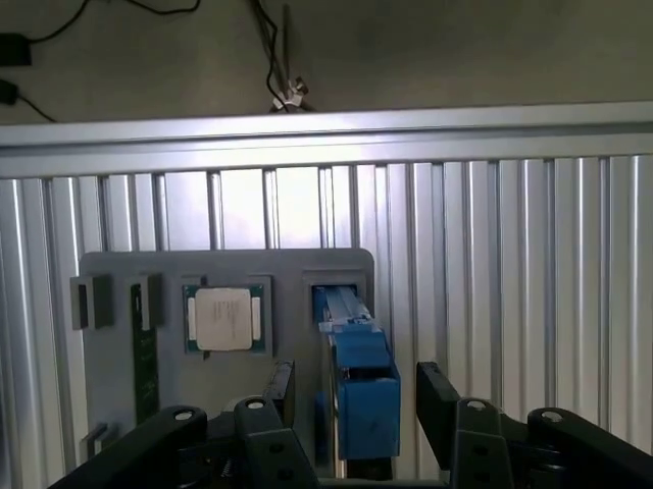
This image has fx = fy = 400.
I need to know if the spot at [203, 48] is closer than 2 m to the camera.
=> Yes.
Give me the range from the camera to the spot at [609, 98].
=> 1.101 m.
The spot at [68, 159] and the spot at [471, 143]: distance?
=> 0.285 m.
Which is nearer to us in this shot, the spot at [118, 89] or the spot at [68, 159]?
=> The spot at [68, 159].
Q: distance between the spot at [321, 203] and the spot at [118, 89]?
=> 1.065 m.
Please tell me the depth of the spot at [471, 143] as seen from the camera.
=> 0.283 m.
Would the spot at [467, 168] be more than 0.7 m from the camera in this shot?
=> No.
